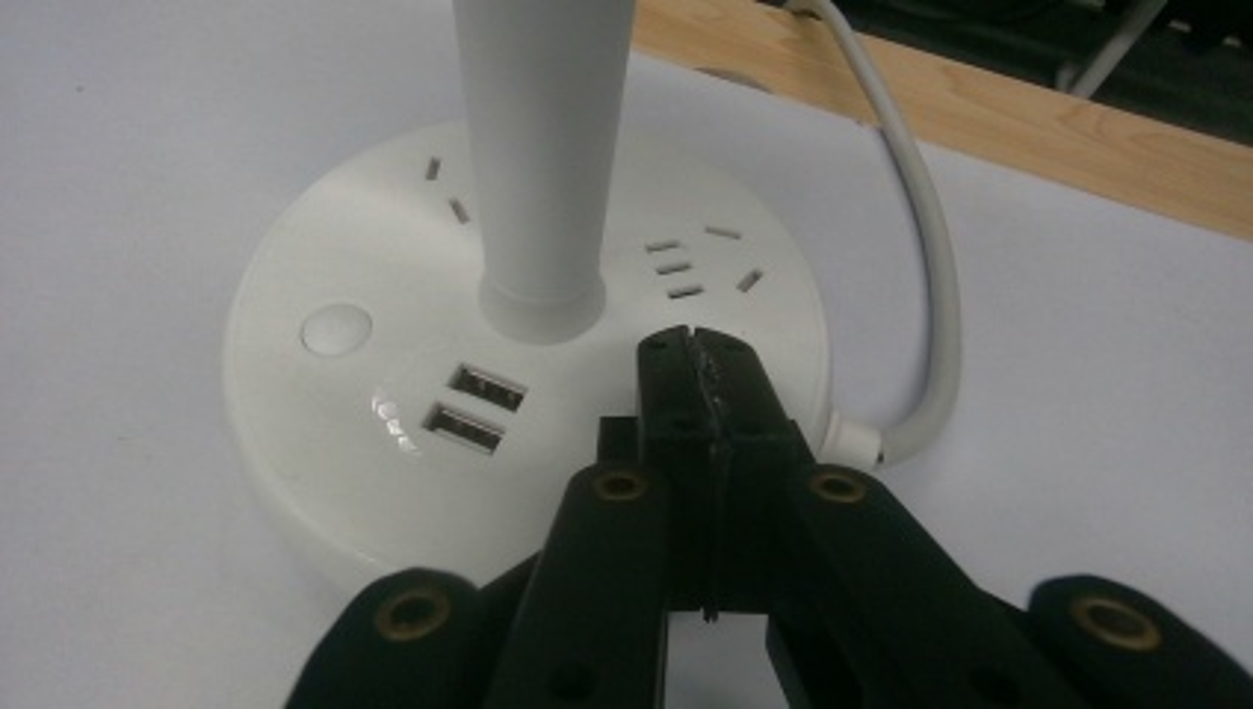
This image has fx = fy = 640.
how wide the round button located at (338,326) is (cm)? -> Somewhere near 1.2 cm.
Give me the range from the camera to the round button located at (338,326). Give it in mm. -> It's about 117 mm away.
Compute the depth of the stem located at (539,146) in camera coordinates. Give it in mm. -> Looks like 85 mm.
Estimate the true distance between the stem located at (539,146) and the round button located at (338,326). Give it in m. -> It comes to 0.057 m.
